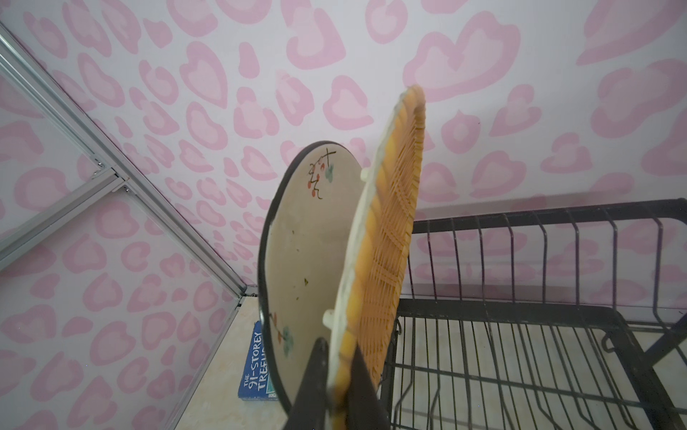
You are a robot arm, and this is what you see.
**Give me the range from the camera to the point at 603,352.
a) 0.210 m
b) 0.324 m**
b

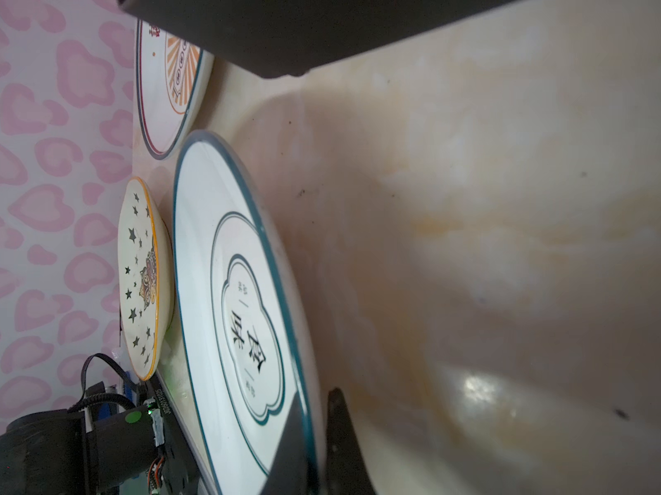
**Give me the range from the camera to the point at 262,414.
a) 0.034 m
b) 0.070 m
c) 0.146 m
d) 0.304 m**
c

